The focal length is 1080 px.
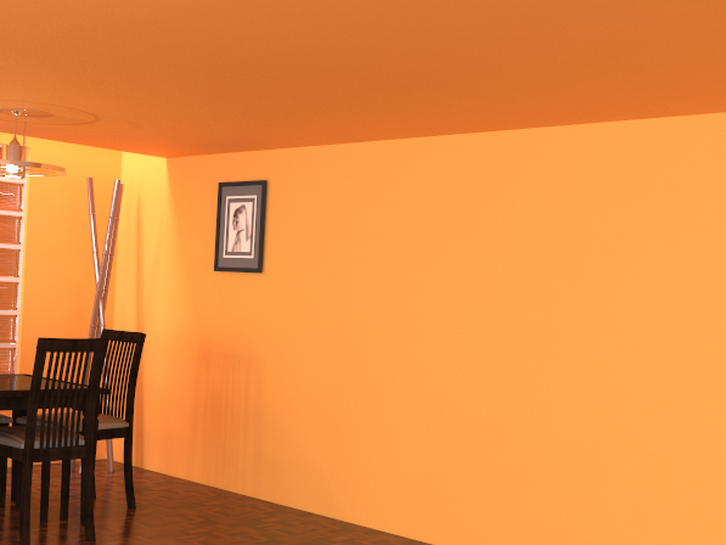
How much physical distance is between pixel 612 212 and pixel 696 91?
69cm

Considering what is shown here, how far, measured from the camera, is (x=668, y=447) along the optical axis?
3.81 m

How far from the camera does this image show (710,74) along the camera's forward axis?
3.17 m

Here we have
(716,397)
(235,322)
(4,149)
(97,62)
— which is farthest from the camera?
(235,322)

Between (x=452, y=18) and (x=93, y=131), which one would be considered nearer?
(x=452, y=18)

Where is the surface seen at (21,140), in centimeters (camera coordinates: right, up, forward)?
(-182, 70, 570)

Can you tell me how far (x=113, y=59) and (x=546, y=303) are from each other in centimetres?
188

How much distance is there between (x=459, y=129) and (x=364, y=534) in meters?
1.75

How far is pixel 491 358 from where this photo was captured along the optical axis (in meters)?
4.34

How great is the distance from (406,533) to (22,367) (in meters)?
2.40

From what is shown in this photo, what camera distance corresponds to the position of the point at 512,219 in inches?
170

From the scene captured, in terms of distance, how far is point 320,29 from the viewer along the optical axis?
2846mm

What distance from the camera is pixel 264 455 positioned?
523 cm

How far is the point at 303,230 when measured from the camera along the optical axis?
5121 millimetres

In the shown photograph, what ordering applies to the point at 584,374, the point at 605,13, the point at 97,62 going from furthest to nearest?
the point at 584,374, the point at 97,62, the point at 605,13

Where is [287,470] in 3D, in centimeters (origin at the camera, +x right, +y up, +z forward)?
(-36, -94, 511)

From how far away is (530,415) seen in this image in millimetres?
4203

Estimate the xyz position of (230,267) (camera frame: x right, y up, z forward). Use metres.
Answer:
(-0.67, 0.03, 5.45)

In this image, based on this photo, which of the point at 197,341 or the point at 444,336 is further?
the point at 197,341

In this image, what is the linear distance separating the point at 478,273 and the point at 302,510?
4.85 feet

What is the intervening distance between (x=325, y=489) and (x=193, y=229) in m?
1.61

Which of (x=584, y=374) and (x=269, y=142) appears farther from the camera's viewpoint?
(x=269, y=142)

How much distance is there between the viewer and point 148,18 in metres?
2.81
